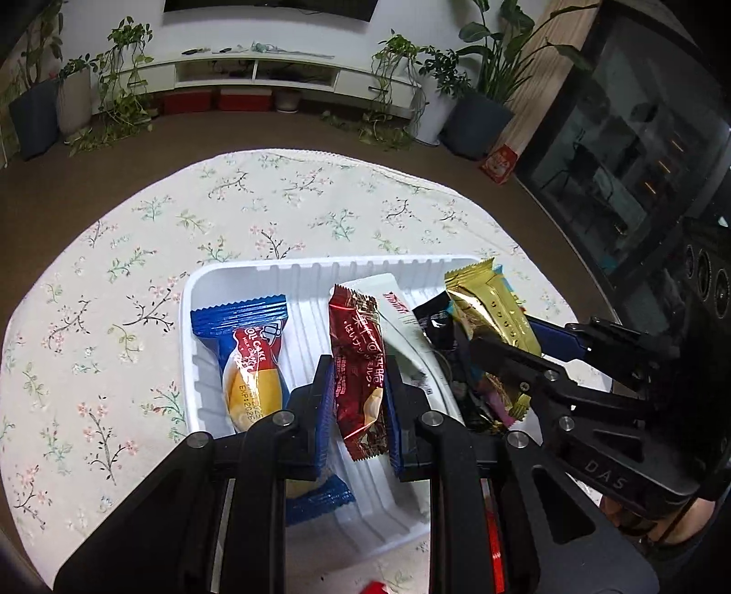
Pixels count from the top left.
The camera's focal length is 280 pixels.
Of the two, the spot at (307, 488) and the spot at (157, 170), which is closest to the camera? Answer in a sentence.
From the camera's viewpoint, the closer of the spot at (307, 488) and the spot at (157, 170) is the spot at (307, 488).
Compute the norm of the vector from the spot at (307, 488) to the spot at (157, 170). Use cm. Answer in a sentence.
The Euclidean distance from the spot at (307, 488) to the spot at (157, 170) measures 143.2 cm.
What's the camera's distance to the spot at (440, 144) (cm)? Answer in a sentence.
In this image, the depth of the spot at (440, 144) is roughly 210.2 cm.
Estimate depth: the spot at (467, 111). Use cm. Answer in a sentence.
Judging by eye, the spot at (467, 111) is 177.7 cm from the camera.
